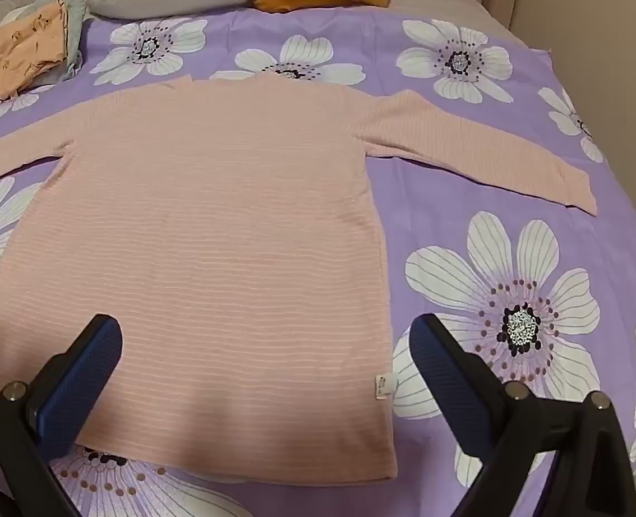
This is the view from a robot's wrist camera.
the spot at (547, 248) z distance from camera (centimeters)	31.5
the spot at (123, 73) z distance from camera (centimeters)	47.4
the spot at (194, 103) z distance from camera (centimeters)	41.8
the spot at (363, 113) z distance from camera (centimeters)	42.0
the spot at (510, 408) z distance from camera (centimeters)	6.9
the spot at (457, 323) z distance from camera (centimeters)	26.3
